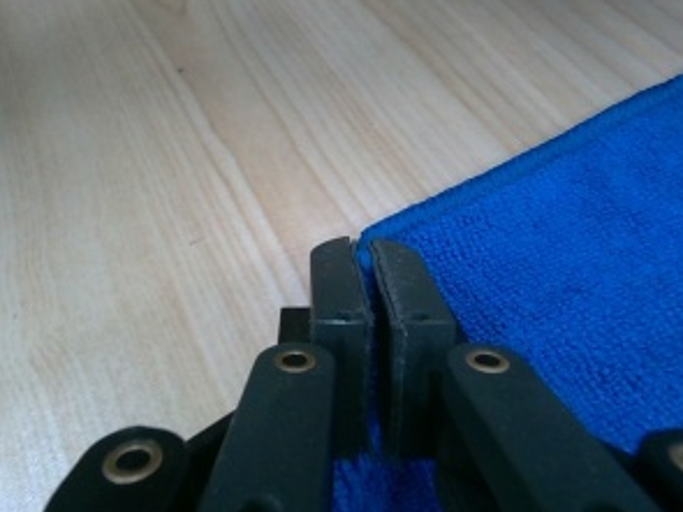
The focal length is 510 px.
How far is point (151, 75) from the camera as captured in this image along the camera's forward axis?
161 mm

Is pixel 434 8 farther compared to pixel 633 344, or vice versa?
pixel 434 8

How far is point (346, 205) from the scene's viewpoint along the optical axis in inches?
5.32

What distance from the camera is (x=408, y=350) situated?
0.07m

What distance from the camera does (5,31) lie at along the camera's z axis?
6.88 inches

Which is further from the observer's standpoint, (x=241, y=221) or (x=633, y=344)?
(x=241, y=221)

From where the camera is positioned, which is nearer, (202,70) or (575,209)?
(575,209)

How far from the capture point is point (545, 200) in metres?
0.12

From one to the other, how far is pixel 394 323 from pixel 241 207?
73 mm

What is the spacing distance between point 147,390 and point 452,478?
2.96 inches

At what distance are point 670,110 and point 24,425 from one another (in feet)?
0.61

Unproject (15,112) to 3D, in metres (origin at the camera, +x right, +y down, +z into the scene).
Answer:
(-0.106, -0.047, 0.157)

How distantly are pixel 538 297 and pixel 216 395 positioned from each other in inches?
2.85

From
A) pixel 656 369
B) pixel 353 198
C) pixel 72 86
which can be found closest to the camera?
pixel 656 369

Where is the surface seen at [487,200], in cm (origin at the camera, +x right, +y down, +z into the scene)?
(3.4, -1.3, 12.0)

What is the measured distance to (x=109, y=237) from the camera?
0.439 ft

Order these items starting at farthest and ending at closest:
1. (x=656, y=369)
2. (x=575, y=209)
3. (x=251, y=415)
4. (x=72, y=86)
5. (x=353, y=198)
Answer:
(x=72, y=86) → (x=353, y=198) → (x=575, y=209) → (x=656, y=369) → (x=251, y=415)

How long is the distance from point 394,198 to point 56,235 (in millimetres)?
93

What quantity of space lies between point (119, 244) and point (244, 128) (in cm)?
4.9

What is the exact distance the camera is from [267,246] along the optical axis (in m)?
0.13

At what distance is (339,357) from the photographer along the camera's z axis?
77 mm

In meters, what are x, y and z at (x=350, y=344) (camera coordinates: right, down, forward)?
(0.001, 0.013, 0.077)

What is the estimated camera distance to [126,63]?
0.538ft
